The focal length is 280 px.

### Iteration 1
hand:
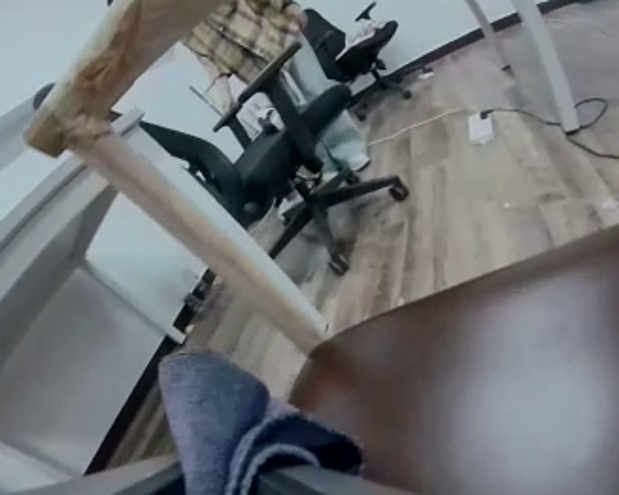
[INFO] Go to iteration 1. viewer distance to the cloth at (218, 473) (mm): 66
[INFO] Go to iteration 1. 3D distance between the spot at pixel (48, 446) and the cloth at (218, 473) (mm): 1426

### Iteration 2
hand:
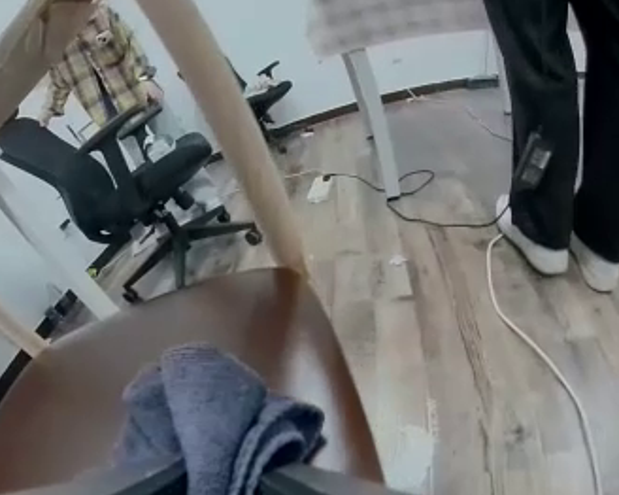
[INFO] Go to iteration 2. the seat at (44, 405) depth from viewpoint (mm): 153
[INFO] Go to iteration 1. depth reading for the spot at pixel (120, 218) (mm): 1326
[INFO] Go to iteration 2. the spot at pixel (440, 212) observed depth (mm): 981
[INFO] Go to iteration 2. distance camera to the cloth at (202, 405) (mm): 80
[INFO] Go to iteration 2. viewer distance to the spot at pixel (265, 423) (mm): 84
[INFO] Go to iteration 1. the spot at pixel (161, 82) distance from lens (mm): 1821
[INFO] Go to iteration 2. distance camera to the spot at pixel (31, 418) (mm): 142
